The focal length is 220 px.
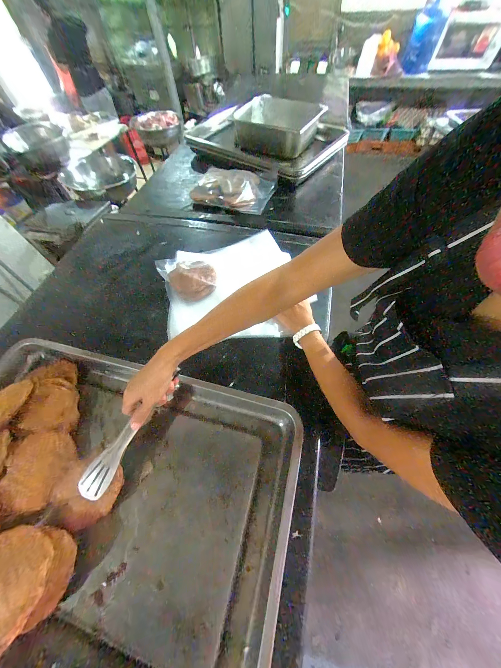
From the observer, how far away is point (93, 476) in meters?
0.334

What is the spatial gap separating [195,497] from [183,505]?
2.0 centimetres

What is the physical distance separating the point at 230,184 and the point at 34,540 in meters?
0.952

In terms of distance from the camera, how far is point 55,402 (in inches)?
15.61

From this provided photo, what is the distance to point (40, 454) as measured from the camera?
1.161 feet

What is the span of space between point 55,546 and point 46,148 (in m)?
2.825

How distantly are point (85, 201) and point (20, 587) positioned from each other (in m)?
2.361

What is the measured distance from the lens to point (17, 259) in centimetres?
146.0

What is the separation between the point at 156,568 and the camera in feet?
1.030

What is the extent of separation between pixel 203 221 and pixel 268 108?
2.567 feet

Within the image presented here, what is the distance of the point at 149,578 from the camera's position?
12.14 inches

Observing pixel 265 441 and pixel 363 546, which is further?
pixel 363 546

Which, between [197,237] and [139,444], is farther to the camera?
[197,237]

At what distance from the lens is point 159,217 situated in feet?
2.339

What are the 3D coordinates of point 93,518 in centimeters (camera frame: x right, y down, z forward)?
(-23.2, 27.3, 32.5)

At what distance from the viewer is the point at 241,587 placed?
0.297 meters

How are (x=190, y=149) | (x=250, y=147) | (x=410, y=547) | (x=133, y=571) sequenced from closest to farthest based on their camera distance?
(x=133, y=571)
(x=250, y=147)
(x=190, y=149)
(x=410, y=547)

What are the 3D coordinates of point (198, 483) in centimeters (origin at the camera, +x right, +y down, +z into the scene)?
(-8.7, 24.7, 36.3)

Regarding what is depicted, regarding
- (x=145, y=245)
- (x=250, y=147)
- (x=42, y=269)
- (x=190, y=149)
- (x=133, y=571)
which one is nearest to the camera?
(x=133, y=571)

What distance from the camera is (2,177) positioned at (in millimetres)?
1648

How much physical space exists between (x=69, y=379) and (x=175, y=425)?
0.769ft

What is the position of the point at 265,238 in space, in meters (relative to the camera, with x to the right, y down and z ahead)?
(0.042, -0.265, 0.606)

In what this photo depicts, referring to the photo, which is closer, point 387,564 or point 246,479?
point 246,479
